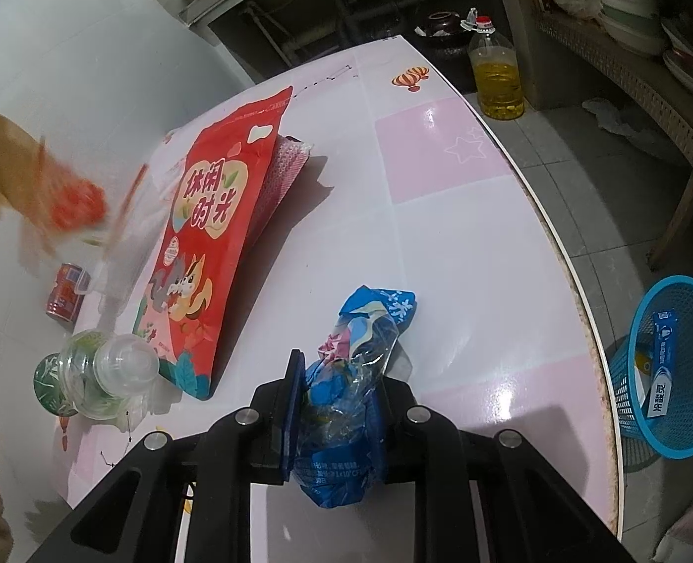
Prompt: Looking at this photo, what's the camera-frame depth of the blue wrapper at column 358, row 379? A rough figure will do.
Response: Approximately 9 centimetres.

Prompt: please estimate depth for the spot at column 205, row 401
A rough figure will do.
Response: Approximately 16 centimetres.

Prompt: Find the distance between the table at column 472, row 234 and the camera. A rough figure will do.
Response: Approximately 14 centimetres.

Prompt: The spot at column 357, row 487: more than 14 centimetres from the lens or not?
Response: No.

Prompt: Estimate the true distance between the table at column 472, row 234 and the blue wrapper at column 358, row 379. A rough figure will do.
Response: Approximately 9 centimetres.

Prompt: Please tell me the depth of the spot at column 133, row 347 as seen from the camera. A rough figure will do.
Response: Approximately 14 centimetres.

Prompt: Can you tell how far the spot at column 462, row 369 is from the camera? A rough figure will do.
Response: Approximately 11 centimetres.

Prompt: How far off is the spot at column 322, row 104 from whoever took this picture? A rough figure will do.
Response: Approximately 28 centimetres.

